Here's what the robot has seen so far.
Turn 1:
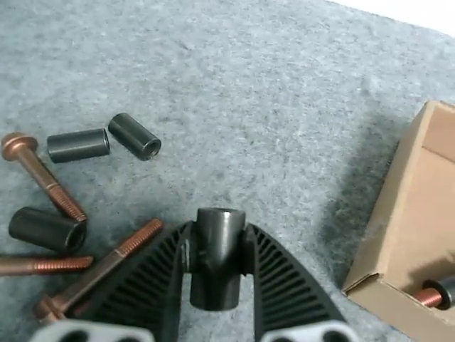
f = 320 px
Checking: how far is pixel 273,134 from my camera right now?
23.9 centimetres.
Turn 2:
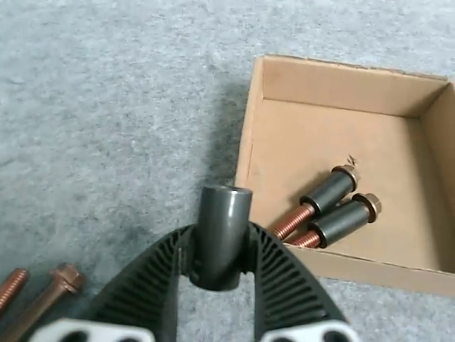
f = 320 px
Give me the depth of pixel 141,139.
23.4 centimetres.
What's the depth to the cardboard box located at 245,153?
18.1 centimetres.
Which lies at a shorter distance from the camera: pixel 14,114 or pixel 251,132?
Pixel 251,132.
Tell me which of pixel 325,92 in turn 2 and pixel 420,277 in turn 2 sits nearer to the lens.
Pixel 420,277 in turn 2.
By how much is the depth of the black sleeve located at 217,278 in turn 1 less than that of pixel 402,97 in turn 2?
13.6 centimetres.
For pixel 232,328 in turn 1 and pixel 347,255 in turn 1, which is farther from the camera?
Pixel 347,255 in turn 1.
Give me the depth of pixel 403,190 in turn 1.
17.5 centimetres.
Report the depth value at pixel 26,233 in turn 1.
16.2 centimetres.
